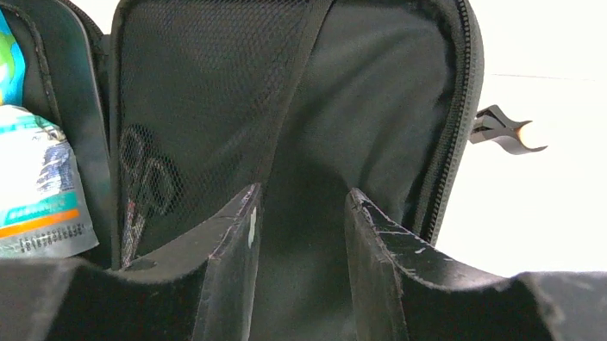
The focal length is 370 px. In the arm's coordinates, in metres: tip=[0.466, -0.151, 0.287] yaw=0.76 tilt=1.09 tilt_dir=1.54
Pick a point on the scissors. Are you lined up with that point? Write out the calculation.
Scissors: pixel (151, 176)
Going straight down, the gripper lands at: (59, 139)
Error right in the picture ≈ 0.007 m
Error up in the picture ≈ -0.013 m
Picture right, in the arm's axes = (cos(yaw), sin(yaw)) = (cos(0.76), sin(0.76)) = (0.725, 0.689)
Picture up, in the arm's axes = (-sin(yaw), cos(yaw)) = (-0.689, 0.725)
Move = error right × picture right + error up × picture up = 0.007 × (0.725, 0.689) + (-0.013) × (-0.689, 0.725) = (0.014, -0.005) m
Target = tip + move = (0.466, -0.151) + (0.014, -0.005) = (0.480, -0.156) m
Length of the move = √(0.014² + (-0.005)²) = 0.015 m
Lined up (within 0.02 m)? 0.015 < 0.02, so yes
